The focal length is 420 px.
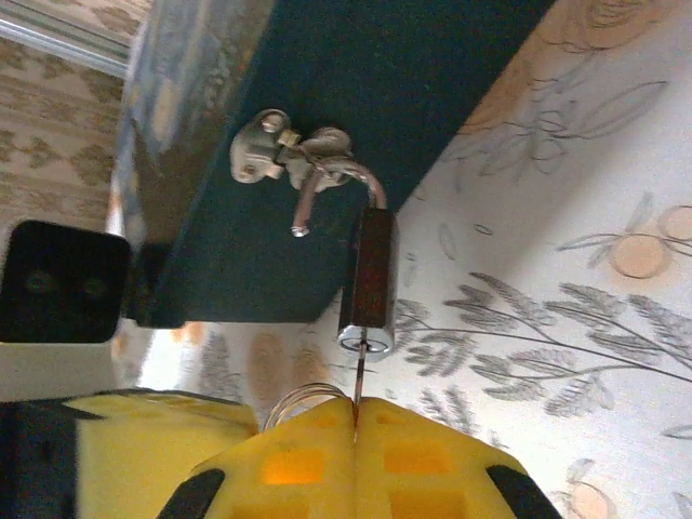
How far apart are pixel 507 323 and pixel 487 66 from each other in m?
0.077

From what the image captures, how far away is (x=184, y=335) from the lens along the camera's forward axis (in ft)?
1.061

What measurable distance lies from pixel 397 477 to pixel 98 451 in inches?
2.73

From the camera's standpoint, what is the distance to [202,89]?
119 mm

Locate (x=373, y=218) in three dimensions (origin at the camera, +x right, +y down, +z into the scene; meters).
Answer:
(0.006, -0.009, 0.098)

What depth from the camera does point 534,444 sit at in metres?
0.112

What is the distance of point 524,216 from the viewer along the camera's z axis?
121mm

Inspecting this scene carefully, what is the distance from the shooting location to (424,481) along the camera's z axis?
0.061 metres

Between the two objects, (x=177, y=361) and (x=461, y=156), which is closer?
(x=461, y=156)

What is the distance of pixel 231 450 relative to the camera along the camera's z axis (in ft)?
0.230

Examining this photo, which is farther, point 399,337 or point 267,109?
point 399,337

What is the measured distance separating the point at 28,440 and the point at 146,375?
0.305 m

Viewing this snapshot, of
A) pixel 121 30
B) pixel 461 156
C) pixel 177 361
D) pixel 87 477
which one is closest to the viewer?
pixel 87 477

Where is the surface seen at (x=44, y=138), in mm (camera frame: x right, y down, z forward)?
(-466, -184, 639)

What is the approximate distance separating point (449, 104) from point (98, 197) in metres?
0.710

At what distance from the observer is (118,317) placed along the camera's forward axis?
0.158 meters

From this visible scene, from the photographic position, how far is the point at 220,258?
0.447 feet

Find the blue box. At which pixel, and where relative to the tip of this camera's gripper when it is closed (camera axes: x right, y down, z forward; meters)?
(358,65), offset (0.001, -0.084, 0.013)

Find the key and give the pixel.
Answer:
[358,378]
